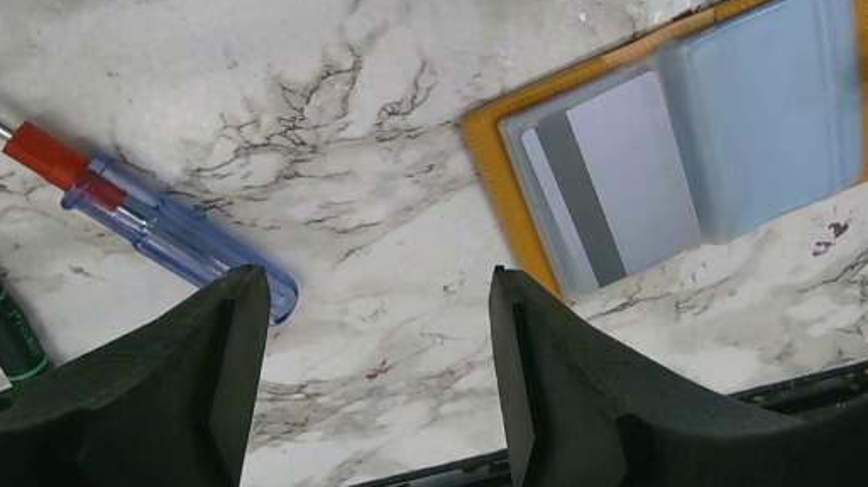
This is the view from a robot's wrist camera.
Is the grey credit card located at the right of the gripper, in this picture?
=> yes
